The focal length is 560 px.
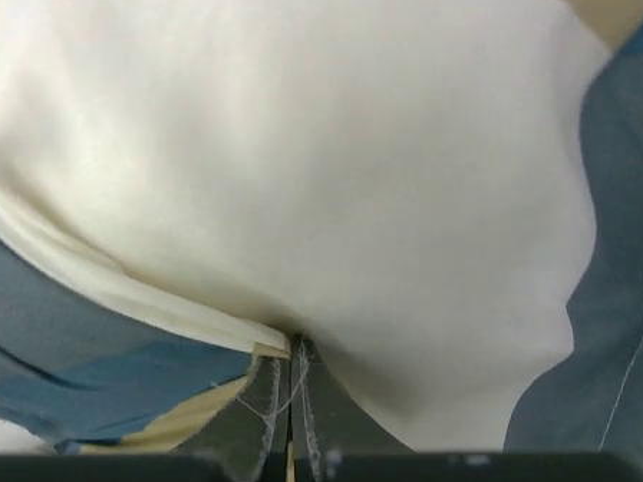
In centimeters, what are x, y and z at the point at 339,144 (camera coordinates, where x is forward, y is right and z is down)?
(13.5, 0.4, -2.3)

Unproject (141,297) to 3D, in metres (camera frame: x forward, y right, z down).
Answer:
(0.129, -0.042, 0.013)

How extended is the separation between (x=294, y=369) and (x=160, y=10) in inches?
3.60

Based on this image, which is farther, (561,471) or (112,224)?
(112,224)

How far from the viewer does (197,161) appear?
132 mm

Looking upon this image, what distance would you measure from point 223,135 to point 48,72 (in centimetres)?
4.6

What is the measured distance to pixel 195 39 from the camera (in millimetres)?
136

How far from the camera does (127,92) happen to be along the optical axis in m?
0.133

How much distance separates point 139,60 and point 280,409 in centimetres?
9.1

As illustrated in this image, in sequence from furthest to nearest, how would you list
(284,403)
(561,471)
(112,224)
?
(112,224) > (284,403) > (561,471)

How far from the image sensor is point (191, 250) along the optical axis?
130 mm

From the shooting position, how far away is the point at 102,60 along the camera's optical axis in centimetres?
13.5

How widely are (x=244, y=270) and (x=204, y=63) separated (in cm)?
5.1

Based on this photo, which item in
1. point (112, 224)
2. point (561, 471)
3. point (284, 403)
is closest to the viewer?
point (561, 471)

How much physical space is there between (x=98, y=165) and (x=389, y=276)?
0.243 ft

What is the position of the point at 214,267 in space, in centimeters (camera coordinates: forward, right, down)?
(13.1, -2.5, 0.6)

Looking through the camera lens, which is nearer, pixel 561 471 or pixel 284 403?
pixel 561 471

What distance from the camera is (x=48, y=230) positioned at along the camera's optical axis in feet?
0.424

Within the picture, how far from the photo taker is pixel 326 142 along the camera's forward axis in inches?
5.30

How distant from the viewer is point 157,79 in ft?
0.442

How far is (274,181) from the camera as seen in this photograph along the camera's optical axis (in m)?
0.132

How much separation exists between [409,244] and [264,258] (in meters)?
0.036

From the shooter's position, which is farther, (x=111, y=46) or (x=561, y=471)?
(x=111, y=46)
